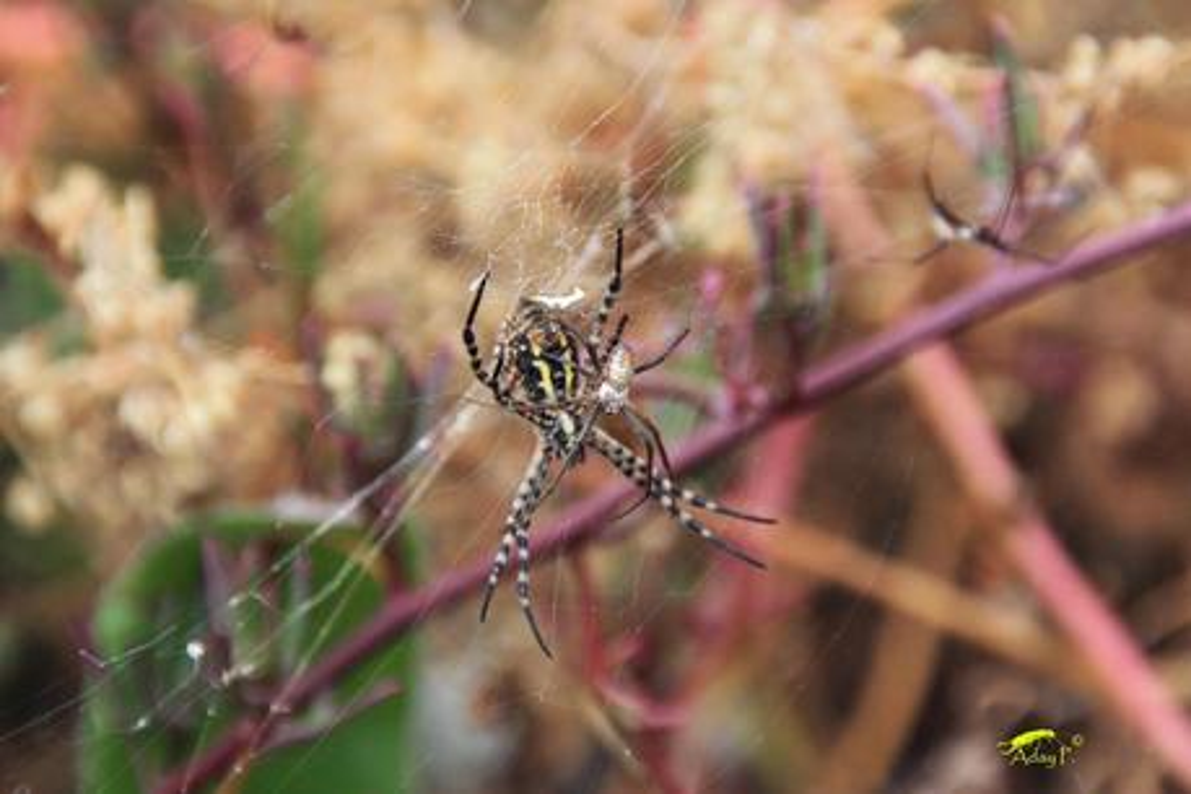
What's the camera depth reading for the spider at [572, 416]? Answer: 32.2 cm
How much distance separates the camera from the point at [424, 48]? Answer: 37.6 cm
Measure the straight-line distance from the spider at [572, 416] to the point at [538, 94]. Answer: 6.1 cm
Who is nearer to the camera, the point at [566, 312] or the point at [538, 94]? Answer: The point at [566, 312]
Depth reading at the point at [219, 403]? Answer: 31.8 cm
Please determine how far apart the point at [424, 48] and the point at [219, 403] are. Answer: 8.0 cm
